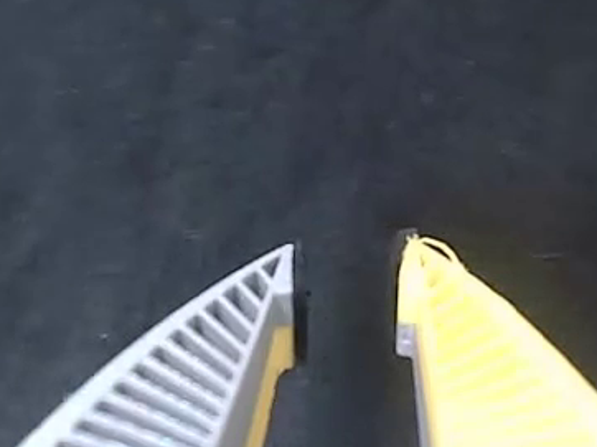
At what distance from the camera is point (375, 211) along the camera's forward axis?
145mm

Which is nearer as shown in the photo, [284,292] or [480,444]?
[480,444]

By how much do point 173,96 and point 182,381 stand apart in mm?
69

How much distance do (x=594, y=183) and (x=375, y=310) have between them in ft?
0.159

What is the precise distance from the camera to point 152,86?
15.0 centimetres

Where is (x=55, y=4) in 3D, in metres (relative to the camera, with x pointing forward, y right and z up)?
(0.152, -0.049, 0.045)

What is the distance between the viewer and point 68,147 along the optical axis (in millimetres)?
153

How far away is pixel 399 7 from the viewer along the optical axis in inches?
5.67

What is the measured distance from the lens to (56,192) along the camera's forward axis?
153 millimetres

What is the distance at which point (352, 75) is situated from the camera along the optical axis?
0.476ft

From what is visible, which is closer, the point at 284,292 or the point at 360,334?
the point at 284,292

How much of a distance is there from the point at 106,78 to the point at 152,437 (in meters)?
0.084

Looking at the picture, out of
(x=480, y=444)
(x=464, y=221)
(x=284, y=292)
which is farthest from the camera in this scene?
(x=464, y=221)

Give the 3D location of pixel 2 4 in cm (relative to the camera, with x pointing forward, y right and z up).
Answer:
(15.3, -6.0, 4.5)

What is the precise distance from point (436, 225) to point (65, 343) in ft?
0.249

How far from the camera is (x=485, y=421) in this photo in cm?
9.0

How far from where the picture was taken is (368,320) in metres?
0.146

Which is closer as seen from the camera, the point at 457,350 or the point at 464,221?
the point at 457,350

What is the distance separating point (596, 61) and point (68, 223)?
108 millimetres

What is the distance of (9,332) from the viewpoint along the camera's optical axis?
154 millimetres

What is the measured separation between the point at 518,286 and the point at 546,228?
1.2cm

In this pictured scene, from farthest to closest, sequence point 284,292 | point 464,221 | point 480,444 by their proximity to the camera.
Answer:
point 464,221, point 284,292, point 480,444

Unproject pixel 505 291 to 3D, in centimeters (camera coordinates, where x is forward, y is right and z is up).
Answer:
(14.3, 3.9, -1.3)
